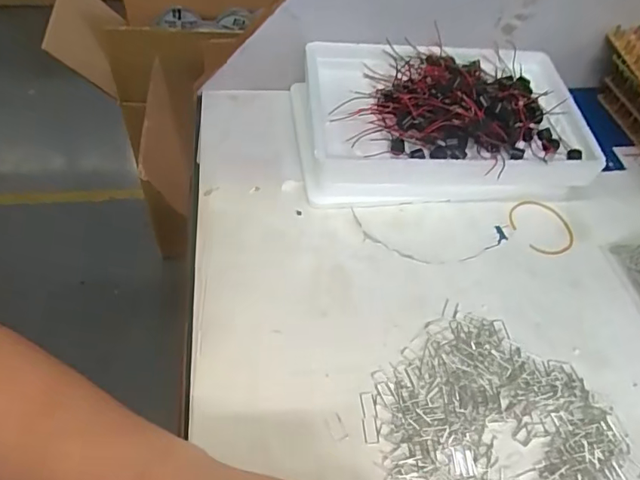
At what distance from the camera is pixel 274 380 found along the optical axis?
31.5 cm

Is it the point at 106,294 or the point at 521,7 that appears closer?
the point at 521,7

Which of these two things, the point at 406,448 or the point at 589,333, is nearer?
the point at 406,448

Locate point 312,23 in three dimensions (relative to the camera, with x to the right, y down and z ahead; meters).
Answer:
(-0.007, -0.192, 0.440)

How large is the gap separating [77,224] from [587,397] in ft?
4.09

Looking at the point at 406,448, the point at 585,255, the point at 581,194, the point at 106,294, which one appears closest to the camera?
the point at 406,448

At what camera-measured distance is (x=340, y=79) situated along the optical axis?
0.50 m

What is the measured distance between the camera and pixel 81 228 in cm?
127.1

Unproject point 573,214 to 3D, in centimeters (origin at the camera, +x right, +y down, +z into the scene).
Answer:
(21.6, -2.2, 42.4)

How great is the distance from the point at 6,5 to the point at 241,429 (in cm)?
202.6

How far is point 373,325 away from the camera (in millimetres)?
345

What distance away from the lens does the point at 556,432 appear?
30.5 cm

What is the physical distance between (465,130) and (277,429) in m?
0.27

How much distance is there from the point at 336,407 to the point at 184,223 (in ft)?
3.21

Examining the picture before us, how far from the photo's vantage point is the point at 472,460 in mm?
291

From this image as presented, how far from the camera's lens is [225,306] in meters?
0.34

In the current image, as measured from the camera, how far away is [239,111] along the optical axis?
503 millimetres

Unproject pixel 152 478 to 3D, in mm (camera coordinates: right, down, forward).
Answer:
(-78, 111, 232)

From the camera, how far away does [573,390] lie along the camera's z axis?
0.32m

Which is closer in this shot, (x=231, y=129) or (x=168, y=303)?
(x=231, y=129)

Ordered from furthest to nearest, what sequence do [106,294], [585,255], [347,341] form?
[106,294], [585,255], [347,341]

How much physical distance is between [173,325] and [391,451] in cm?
104.9

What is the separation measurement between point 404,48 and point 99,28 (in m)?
0.61
